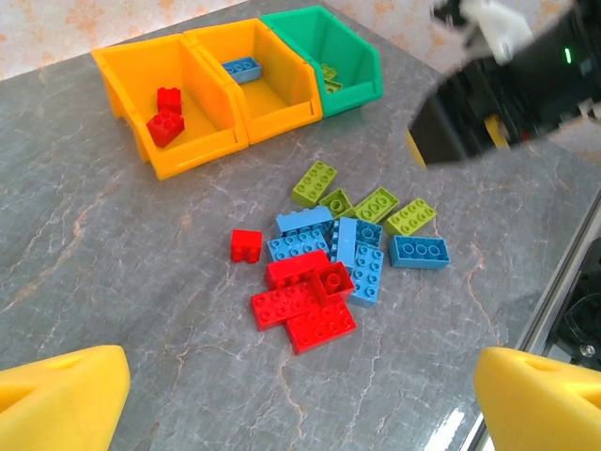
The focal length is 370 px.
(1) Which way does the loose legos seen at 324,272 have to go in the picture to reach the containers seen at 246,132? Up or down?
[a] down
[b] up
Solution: b
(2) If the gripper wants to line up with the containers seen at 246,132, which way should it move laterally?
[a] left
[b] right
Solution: a
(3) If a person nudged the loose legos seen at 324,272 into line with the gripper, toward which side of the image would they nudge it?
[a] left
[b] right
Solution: a
